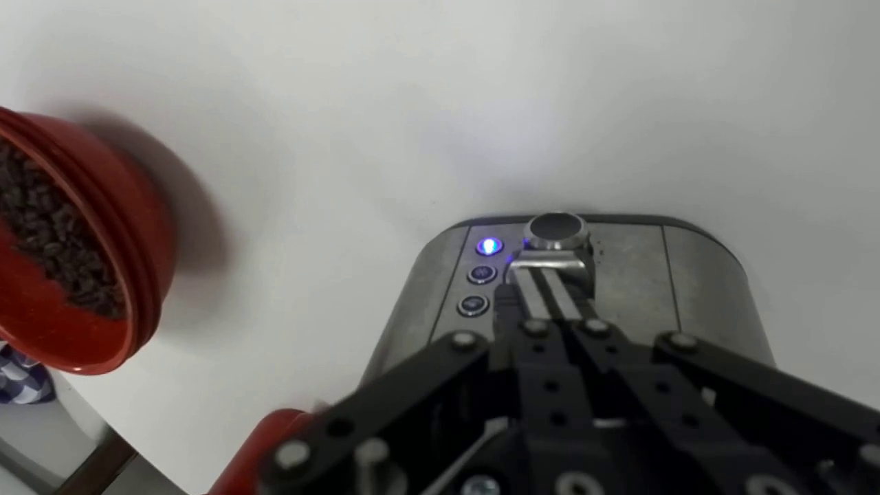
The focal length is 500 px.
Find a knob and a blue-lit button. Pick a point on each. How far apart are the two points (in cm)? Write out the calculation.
Knob: at (557, 229), depth ~ 19.2 cm
Blue-lit button: at (489, 245), depth ~ 22.6 cm
Difference in the image plane ~ 2.4 cm
Depth difference = 22.6 - 19.2 = 3.4 cm
Straight-line distance = sqrt(difference in the image plane**2 + depth difference**2) = sqrt(2.4**2 + 3.4**2) = 4.2 cm
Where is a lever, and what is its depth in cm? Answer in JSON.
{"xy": [548, 259], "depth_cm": 17.7}
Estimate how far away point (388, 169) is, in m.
0.26
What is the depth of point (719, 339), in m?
0.17
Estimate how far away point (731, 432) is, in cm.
8.6
